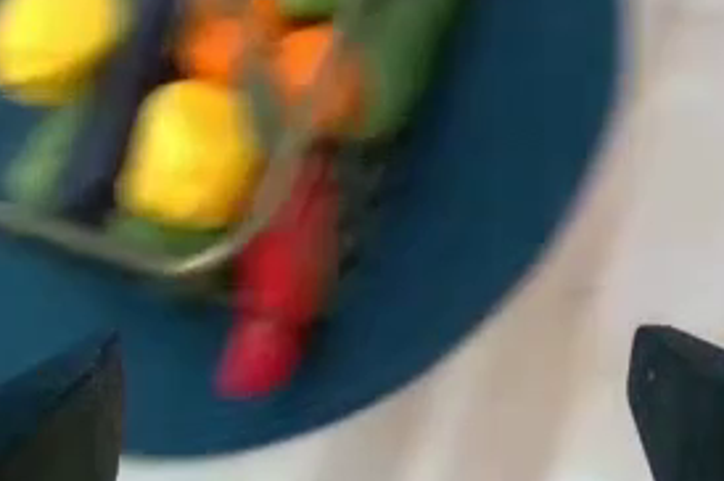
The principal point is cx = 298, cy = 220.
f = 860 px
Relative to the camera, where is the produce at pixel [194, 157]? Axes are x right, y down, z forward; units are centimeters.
(-3.8, -2.3, 31.1)
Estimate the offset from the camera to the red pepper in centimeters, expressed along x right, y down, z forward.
(-0.5, 1.6, 31.9)
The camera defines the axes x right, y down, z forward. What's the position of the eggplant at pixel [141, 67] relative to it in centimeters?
(-6.8, -6.6, 36.9)
